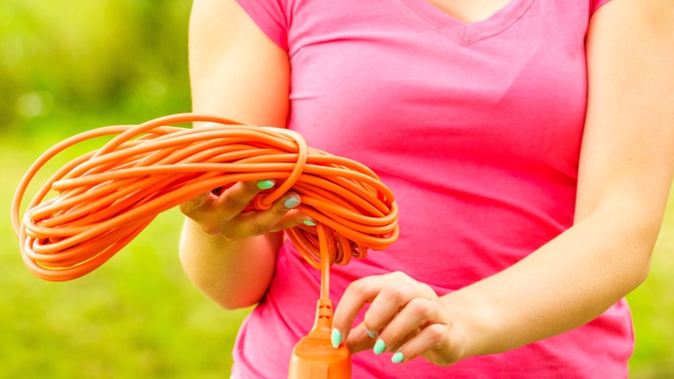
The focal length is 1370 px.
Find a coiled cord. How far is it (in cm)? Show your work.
Location: (190, 173)
Opposite edges: (14, 199), (382, 183)
Size in pixels = √((382 - 14)² + (199 - 183)²) = 368 px
Physical size ≈ 39.0 cm
Depth = focal length × physical size / size in pixels = 1370 × 39.0 / 368 = 145.2 cm
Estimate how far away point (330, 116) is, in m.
1.767
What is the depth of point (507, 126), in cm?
174.7
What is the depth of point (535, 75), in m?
1.744
